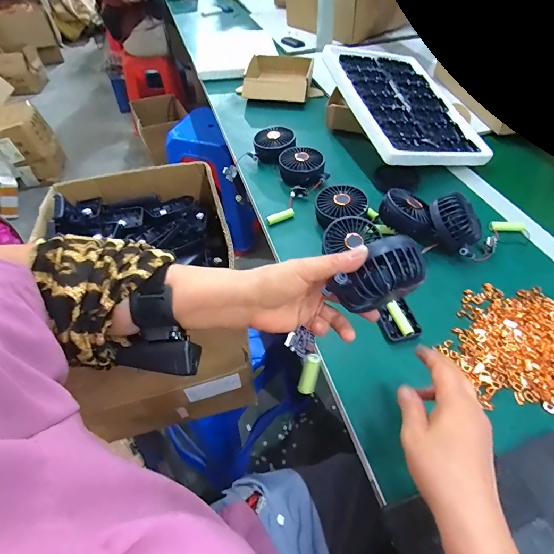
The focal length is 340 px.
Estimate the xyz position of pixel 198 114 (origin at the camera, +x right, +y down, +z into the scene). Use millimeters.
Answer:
(-302, -626, 1292)

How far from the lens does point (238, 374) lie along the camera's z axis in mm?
492

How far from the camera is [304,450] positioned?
1026 millimetres

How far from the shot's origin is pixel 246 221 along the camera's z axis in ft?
4.13

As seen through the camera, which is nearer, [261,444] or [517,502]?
[517,502]

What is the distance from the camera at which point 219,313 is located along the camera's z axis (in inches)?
11.86

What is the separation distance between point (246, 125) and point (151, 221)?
0.38m

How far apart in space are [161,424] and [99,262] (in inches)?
15.06

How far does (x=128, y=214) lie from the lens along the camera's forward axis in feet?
1.93

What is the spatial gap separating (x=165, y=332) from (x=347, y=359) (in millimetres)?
231

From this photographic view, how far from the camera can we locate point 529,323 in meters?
0.43

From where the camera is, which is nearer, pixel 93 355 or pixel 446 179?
pixel 93 355

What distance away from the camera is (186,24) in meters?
1.52

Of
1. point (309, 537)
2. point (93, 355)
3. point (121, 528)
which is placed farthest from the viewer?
point (309, 537)

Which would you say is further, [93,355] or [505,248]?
[505,248]

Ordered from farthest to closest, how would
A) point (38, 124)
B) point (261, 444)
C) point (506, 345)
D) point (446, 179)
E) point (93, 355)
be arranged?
point (38, 124) → point (261, 444) → point (446, 179) → point (506, 345) → point (93, 355)

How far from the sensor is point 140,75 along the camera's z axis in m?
2.02

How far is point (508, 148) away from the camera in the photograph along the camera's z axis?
75.6 centimetres

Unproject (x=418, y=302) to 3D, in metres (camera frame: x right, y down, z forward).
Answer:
(0.195, 0.035, 0.462)

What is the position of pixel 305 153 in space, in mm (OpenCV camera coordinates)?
(54, -233, 631)

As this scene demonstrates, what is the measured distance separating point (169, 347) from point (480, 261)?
0.47 meters

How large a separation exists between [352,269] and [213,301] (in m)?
0.12

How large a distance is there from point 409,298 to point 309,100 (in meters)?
0.65
